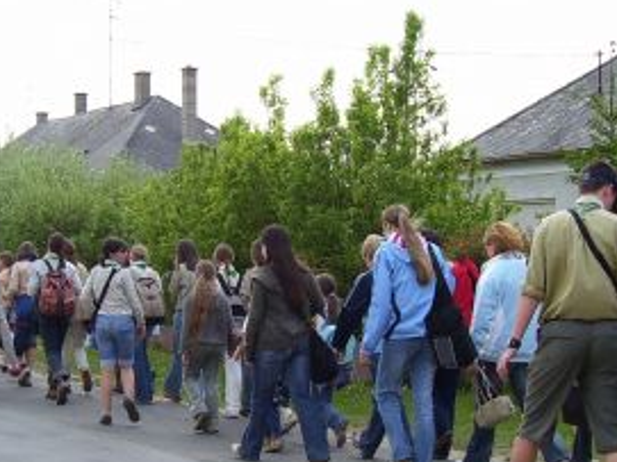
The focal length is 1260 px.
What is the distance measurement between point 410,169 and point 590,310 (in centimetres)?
1243

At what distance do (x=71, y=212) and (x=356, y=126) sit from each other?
1579 cm

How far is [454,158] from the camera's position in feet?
65.1

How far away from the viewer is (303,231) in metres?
19.7

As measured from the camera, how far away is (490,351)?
32.4 feet

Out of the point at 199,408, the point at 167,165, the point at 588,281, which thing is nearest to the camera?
the point at 588,281

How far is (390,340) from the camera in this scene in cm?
913

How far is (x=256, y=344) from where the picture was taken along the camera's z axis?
9.88 metres

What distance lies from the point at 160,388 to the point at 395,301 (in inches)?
341

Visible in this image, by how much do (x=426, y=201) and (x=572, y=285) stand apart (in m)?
12.2

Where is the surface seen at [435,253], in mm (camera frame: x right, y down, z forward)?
(938, 171, 9439)

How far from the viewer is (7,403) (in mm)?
14123

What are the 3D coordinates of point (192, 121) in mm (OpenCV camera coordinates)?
(-5625, -5281, 60966)

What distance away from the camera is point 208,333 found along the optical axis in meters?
11.9

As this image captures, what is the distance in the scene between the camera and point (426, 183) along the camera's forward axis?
1934cm

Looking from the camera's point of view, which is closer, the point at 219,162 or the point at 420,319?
the point at 420,319

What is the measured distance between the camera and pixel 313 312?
992cm

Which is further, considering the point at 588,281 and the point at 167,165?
the point at 167,165

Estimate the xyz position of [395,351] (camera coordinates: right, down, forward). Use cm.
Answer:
(62, 87, 912)

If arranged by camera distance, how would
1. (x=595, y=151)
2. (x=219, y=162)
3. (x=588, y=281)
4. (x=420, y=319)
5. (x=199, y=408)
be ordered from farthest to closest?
(x=219, y=162)
(x=595, y=151)
(x=199, y=408)
(x=420, y=319)
(x=588, y=281)

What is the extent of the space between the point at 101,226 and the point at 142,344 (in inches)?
745

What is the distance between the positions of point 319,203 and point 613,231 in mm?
12751

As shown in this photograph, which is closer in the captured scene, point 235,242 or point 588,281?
point 588,281
